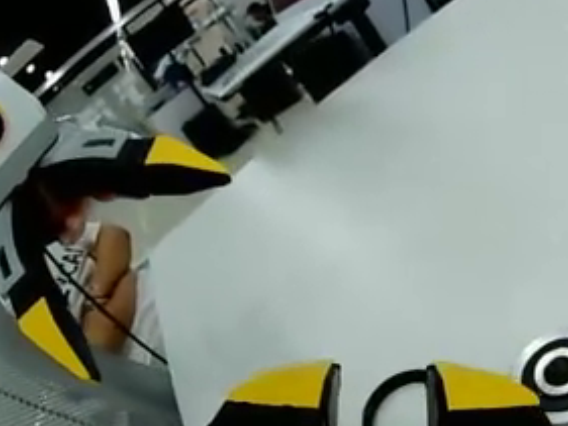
The range from the camera to the point at column 544, row 59 is 32.3 cm.
The range from the camera to the point at column 152, row 11 is 462.3 cm.
The range from the camera to the point at column 520, row 348 is 16.2 cm.
The range from the camera to the point at column 376, row 299 is 24.9 cm.
The range from the camera to the point at column 356, row 374 is 21.5 cm.
The range from the camera to the point at column 132, row 17 is 457.9 cm.
The depth of the point at column 23, row 176 is 23.2 cm.
The estimated distance from the point at column 132, row 17 to the point at column 520, row 348 is 539.1 cm.
